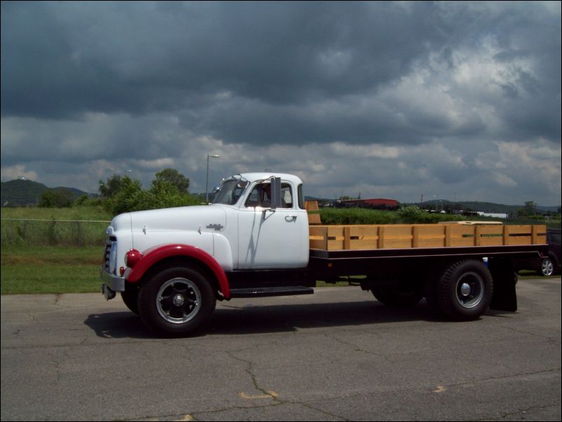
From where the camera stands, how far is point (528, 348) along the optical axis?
27.3 ft

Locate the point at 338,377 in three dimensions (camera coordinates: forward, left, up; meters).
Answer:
(6.67, -0.65, -1.86)

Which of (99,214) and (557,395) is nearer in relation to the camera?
(99,214)

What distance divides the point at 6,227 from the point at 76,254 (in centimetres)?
48

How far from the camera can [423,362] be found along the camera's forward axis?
7.36 meters

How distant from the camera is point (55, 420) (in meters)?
4.81

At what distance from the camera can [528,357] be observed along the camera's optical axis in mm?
7742

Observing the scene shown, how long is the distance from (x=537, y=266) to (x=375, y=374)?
5.41 metres

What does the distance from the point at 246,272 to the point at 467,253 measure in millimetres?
3967

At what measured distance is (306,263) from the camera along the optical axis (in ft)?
28.6

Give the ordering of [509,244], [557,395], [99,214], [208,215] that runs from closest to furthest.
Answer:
1. [99,214]
2. [557,395]
3. [208,215]
4. [509,244]

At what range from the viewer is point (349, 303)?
12.8 m

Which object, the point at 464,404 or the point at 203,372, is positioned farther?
the point at 203,372

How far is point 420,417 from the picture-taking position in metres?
5.25

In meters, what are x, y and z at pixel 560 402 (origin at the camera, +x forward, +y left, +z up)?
(5.90, -2.76, -1.88)

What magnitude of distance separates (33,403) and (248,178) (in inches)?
155

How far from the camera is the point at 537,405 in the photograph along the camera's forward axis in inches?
223

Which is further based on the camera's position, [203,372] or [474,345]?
[474,345]

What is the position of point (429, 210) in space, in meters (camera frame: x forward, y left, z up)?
(4.99, -1.24, 0.00)

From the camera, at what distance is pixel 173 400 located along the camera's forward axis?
18.5 feet

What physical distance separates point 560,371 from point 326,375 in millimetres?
2861

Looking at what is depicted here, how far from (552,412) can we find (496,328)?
14.7ft

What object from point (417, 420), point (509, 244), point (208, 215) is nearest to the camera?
point (417, 420)
